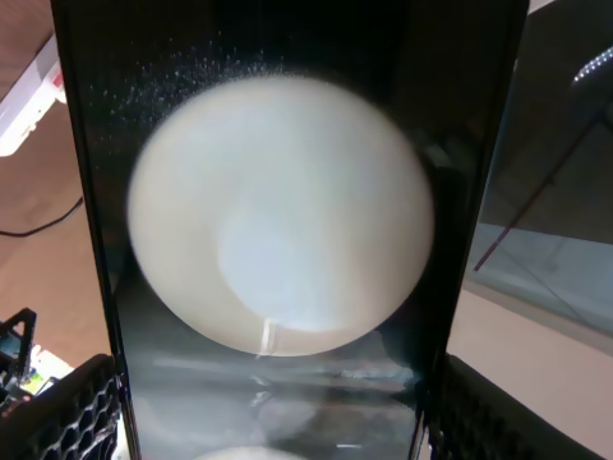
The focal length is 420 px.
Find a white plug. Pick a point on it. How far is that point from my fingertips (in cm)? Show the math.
Where the fingertips would meet: at (273, 377), depth ≈ 9.5 cm
White plug: at (37, 90), depth ≈ 46.8 cm
Ahead = object depth - fingertip depth = 46.8 - 9.5 = 37.3 cm
Right of the fingertips ≈ -27.2 cm
Down from the fingertips ≈ -19.3 cm
Total distance = √(ahead² + right² + down²) = √(37.3² + (-27.2)² + (-19.3)²) = 50.0 cm
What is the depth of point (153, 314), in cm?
8.6
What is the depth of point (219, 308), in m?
0.083
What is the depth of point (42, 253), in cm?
88.6
